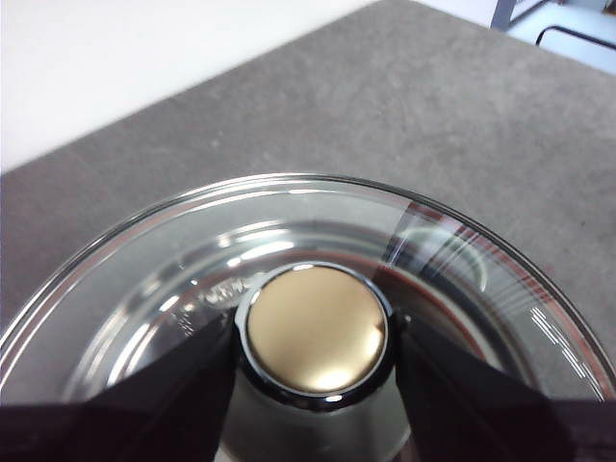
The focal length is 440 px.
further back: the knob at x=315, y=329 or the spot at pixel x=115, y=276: The spot at pixel x=115, y=276.
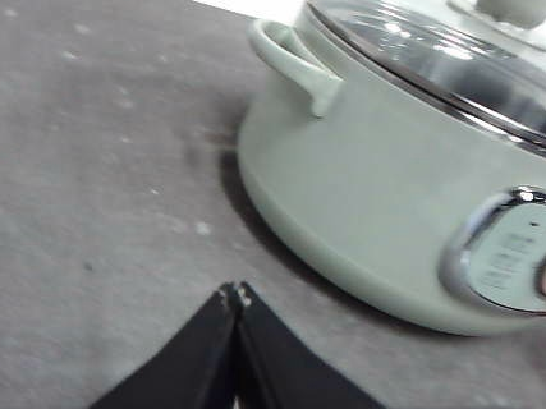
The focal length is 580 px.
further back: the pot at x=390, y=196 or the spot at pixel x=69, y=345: The pot at x=390, y=196.
